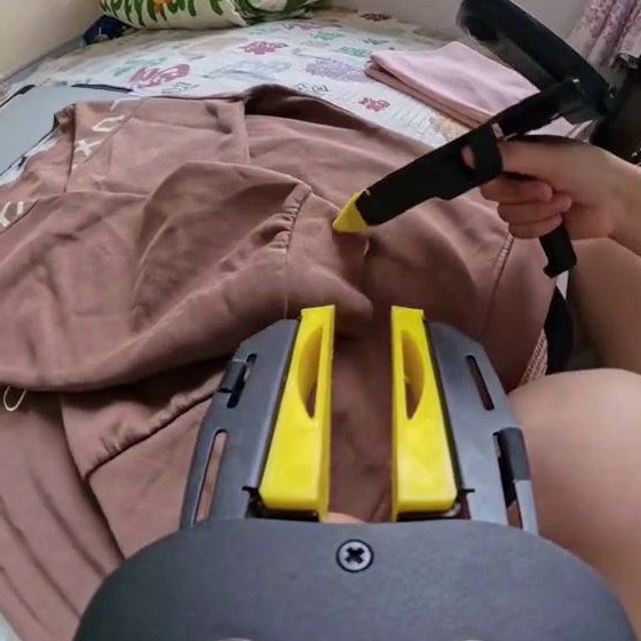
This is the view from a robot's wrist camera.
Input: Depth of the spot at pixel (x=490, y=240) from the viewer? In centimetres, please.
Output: 35.0 cm
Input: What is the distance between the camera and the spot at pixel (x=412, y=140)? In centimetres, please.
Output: 49.0 cm
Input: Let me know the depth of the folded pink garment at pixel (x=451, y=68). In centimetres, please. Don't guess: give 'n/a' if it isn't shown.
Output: 65.5 cm
